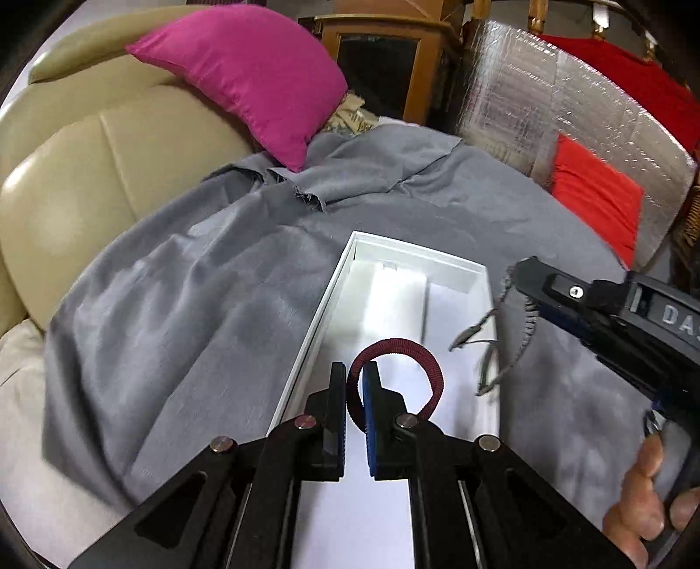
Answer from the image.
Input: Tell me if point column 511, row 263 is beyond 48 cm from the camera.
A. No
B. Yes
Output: A.
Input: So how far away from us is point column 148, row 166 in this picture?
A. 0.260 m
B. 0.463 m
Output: A.
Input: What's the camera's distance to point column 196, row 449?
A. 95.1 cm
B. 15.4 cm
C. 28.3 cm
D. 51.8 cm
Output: B.
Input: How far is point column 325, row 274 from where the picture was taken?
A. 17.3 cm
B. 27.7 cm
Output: B.
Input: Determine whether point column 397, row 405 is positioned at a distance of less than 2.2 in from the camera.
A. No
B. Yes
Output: A.
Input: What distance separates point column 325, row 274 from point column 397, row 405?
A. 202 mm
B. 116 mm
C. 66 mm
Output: A.
